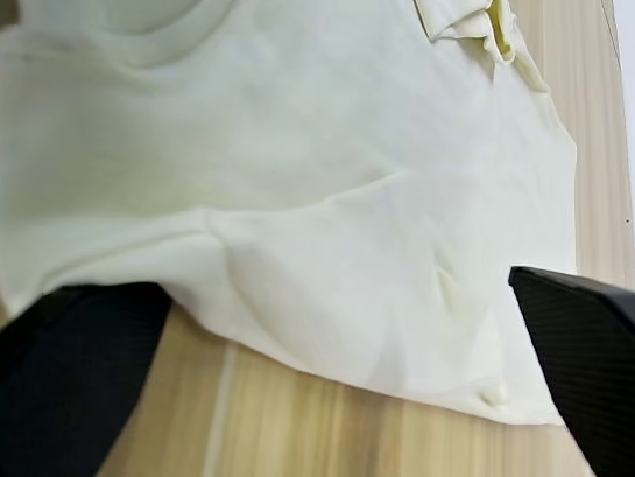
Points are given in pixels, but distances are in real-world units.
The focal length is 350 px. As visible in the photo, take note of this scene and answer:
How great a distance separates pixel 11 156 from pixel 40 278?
28 millimetres

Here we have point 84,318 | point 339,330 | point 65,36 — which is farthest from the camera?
point 339,330

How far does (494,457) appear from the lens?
22.2 centimetres

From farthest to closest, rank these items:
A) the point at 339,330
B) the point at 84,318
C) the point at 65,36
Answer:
the point at 339,330
the point at 65,36
the point at 84,318

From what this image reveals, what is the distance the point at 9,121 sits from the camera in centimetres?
8.0

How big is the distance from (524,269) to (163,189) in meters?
0.098

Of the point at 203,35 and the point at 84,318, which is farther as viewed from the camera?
the point at 203,35

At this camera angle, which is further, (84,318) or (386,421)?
(386,421)

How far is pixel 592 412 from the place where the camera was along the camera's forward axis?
66 millimetres

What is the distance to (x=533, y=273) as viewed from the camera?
90 millimetres

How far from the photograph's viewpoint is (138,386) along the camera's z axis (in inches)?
2.97

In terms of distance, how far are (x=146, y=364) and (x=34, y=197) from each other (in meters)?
0.046

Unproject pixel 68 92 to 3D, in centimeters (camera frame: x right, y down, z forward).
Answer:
(-6.1, -3.5, 8.6)

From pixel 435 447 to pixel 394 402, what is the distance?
0.151 ft

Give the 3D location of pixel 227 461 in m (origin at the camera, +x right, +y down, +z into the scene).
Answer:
(-0.028, 0.069, 0.107)

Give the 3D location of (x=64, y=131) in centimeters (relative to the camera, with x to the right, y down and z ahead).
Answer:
(-6.1, -2.6, 8.4)

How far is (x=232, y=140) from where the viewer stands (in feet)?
0.354

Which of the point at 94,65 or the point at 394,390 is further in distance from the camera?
the point at 394,390

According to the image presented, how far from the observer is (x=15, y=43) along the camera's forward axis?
3.20 inches

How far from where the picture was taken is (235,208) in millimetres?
109

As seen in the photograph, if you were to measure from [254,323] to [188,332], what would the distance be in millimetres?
20

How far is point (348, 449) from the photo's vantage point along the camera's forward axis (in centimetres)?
14.3
